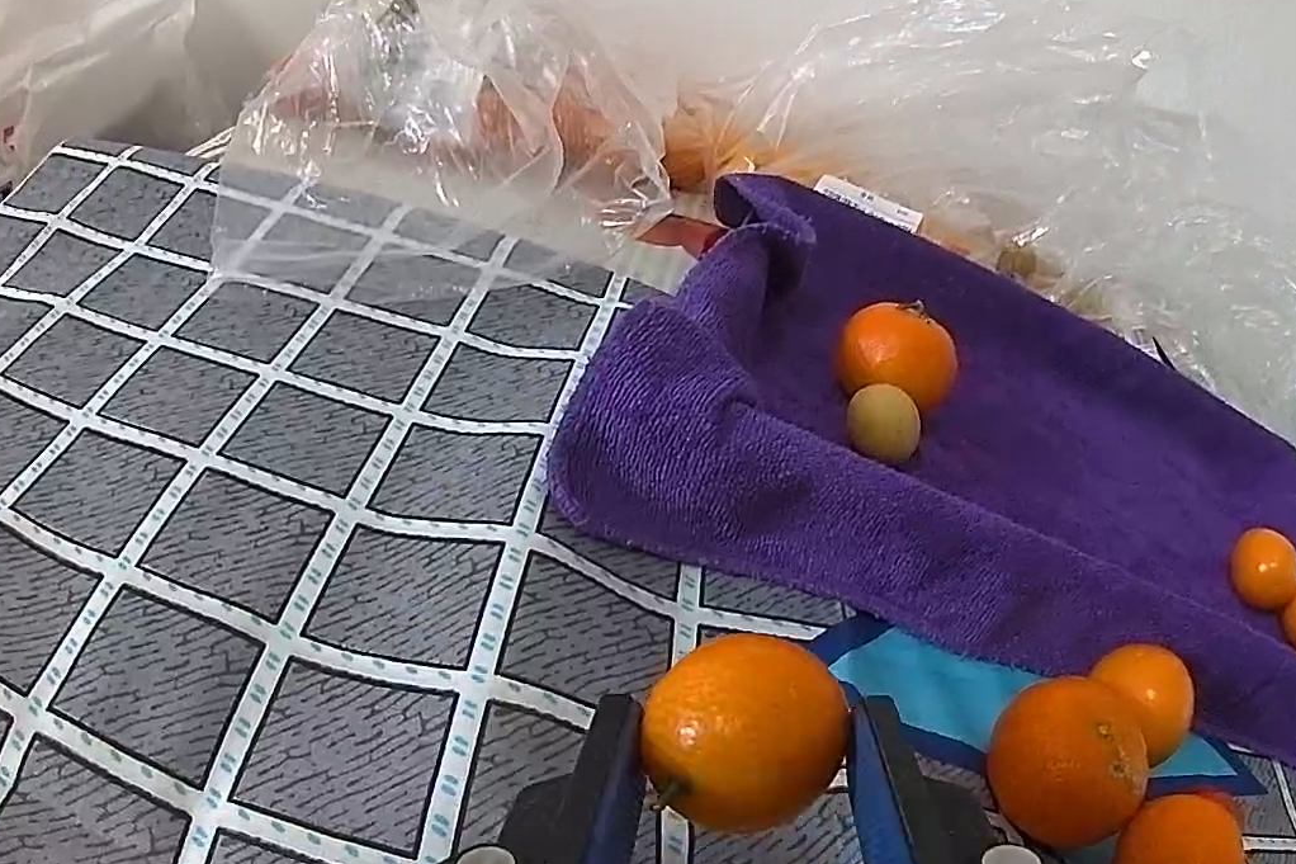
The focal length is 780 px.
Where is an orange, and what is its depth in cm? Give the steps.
Position in the image: (746, 723)
Opposite edges: (642, 733), (846, 733)
Span in the image = 846 - 642 = 204 px
Actual span ~ 2.8 cm
Distance = focal length * actual span / span in the image = 780 * 2.8 / 204 = 10.7 cm
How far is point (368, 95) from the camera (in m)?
0.247
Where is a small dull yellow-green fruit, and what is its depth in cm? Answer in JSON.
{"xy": [880, 414], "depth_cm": 23.4}
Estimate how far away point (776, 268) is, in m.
0.268
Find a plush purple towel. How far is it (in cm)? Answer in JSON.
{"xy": [1077, 494], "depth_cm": 28.1}
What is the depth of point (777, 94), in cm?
37.2
